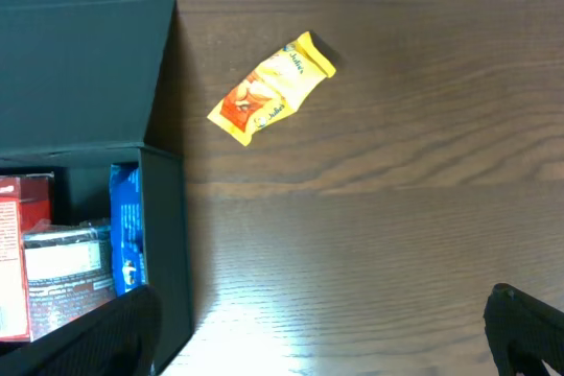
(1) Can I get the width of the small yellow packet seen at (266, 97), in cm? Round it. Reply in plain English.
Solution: Side to side, the width of the small yellow packet seen at (266, 97) is about 6 cm.
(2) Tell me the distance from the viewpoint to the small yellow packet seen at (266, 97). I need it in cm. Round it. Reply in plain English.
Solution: Measured from the camera, the small yellow packet seen at (266, 97) is 32 cm away.
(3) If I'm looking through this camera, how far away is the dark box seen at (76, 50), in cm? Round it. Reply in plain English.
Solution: The range from the camera to the dark box seen at (76, 50) is 31 cm.
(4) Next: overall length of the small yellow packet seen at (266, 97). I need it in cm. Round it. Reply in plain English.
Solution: The span of the small yellow packet seen at (266, 97) along its longest direction is 12 cm.
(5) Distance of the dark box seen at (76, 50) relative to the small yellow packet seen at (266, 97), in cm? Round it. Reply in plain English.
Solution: The distance of the small yellow packet seen at (266, 97) from the dark box seen at (76, 50) is about 18 cm.
